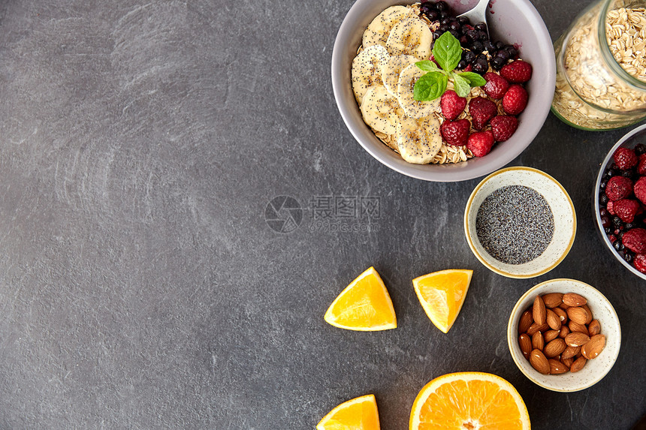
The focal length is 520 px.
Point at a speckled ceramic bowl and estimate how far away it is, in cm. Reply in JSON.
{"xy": [593, 365], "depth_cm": 33.1}
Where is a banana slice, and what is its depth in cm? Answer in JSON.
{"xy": [368, 70], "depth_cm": 31.7}
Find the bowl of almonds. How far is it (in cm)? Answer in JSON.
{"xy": [564, 335], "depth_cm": 33.6}
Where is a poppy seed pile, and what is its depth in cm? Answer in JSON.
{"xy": [514, 224], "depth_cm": 34.1}
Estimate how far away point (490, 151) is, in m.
0.31
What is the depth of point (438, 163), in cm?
31.7
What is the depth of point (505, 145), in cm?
30.5
